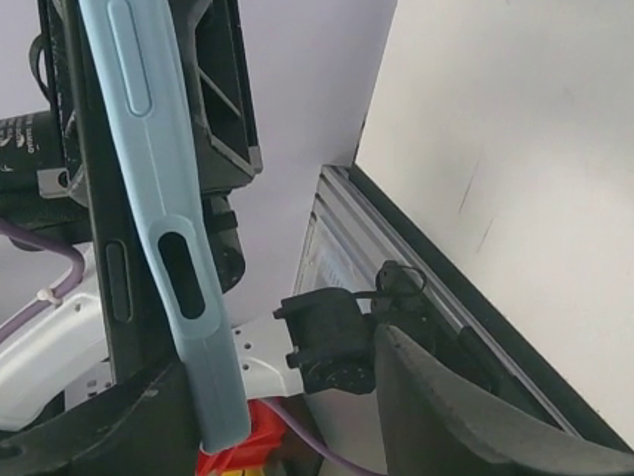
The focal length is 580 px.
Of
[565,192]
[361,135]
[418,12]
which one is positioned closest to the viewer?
[565,192]

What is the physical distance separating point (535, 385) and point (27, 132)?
0.384 meters

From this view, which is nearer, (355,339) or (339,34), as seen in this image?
(355,339)

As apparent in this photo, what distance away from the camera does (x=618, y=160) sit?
37.8cm

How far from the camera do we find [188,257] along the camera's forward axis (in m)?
0.107

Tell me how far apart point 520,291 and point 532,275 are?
1.8cm

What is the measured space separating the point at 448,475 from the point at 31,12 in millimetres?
624

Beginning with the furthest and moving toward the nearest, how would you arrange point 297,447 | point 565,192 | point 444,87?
1. point 297,447
2. point 444,87
3. point 565,192

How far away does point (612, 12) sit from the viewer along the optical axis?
0.385 metres

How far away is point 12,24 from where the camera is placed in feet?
1.843

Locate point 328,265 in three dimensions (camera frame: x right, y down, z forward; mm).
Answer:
(15, 37, 770)

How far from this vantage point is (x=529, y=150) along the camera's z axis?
1.470 ft

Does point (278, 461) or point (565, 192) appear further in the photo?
point (278, 461)

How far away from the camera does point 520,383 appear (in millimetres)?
451

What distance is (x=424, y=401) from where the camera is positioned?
0.304 feet

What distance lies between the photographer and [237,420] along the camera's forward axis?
115 millimetres

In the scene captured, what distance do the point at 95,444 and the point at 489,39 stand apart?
0.490 meters

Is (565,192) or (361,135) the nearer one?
(565,192)

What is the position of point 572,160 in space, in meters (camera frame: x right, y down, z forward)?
(0.178, -0.054, 0.412)

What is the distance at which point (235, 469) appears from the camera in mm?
886

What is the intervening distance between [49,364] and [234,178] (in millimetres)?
260

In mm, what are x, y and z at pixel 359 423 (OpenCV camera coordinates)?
(51, 223, 685)

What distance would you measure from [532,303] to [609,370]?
3.08 inches
